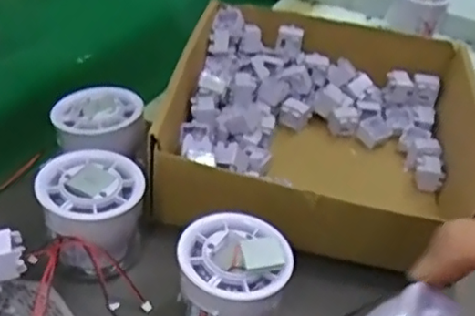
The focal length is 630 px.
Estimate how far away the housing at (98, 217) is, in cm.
35.9
